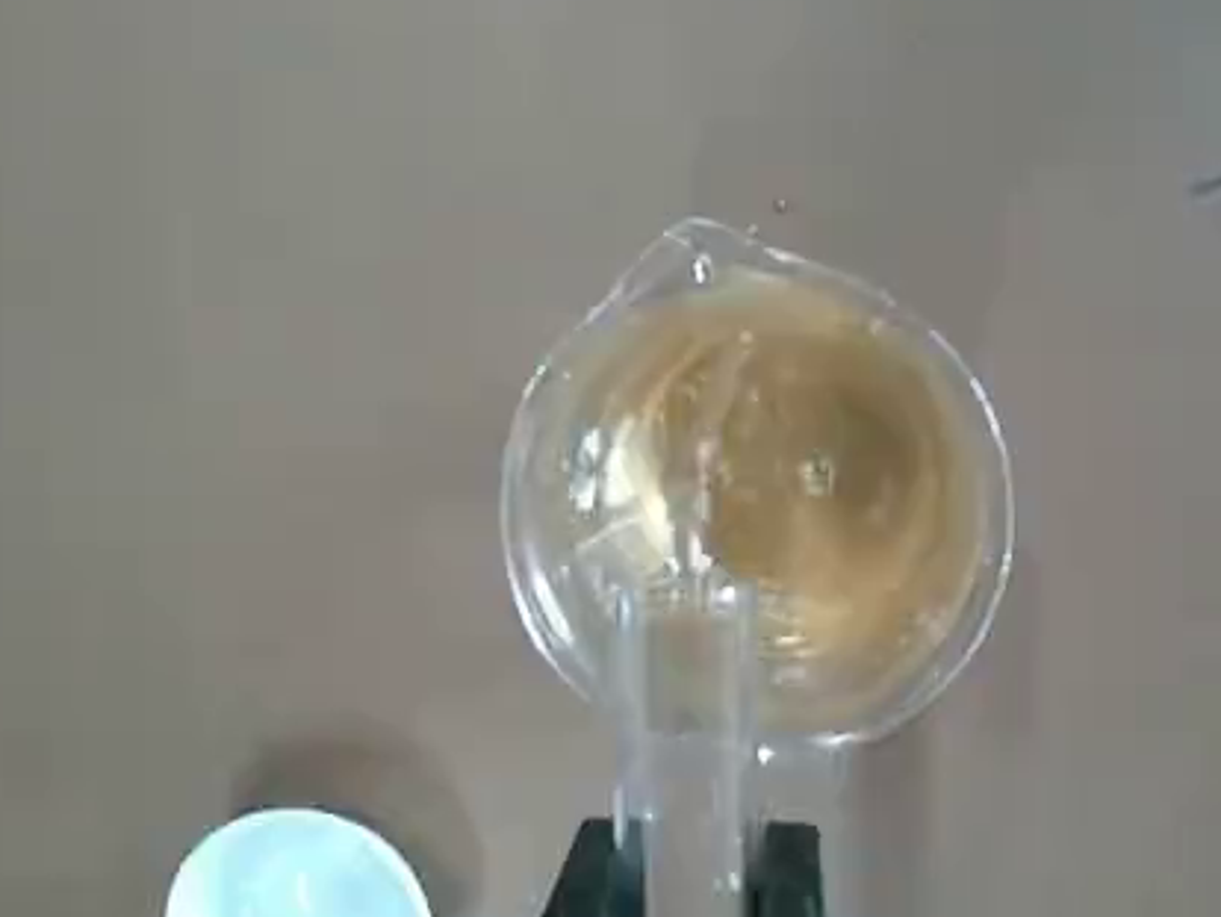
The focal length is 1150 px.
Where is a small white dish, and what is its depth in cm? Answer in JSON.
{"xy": [290, 891], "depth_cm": 27.0}
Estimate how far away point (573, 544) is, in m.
0.261
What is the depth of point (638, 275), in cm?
25.9
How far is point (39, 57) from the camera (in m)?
0.270
